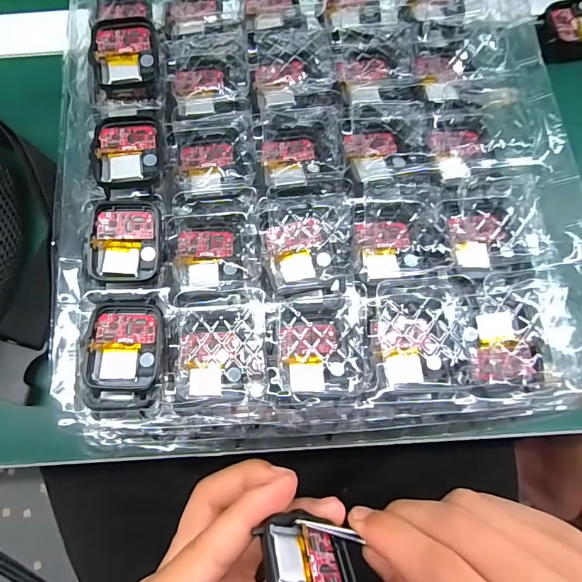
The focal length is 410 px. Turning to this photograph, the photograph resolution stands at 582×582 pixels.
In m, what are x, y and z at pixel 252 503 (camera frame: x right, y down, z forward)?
(-0.019, 0.091, 0.177)

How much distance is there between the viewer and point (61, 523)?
45.5 centimetres

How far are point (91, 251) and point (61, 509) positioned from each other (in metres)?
0.420

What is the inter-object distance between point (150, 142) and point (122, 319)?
99 mm

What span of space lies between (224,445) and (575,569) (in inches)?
6.13

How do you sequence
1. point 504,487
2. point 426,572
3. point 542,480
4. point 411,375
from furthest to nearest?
point 542,480 > point 504,487 > point 411,375 > point 426,572

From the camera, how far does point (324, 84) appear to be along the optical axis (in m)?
0.242

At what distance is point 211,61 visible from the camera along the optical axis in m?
0.243

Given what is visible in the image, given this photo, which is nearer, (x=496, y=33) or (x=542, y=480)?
(x=496, y=33)

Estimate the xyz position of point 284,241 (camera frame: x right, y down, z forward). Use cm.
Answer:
(-0.6, -2.6, 22.3)

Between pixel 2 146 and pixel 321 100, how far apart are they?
7.91 inches

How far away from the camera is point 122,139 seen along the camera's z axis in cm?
21.7

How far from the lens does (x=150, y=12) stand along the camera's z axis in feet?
0.853

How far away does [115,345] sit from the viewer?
19.6 cm

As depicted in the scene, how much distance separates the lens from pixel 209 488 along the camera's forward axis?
0.203 m

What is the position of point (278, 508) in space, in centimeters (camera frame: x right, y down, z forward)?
(-0.8, 9.3, 17.8)

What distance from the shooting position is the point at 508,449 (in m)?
0.564

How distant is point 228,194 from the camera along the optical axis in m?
0.230

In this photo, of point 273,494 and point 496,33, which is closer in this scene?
point 273,494

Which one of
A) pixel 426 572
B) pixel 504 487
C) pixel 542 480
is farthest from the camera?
pixel 542 480

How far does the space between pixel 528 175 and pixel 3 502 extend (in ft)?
3.606

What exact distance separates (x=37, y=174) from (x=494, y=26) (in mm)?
289

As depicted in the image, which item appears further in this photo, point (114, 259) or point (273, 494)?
point (114, 259)
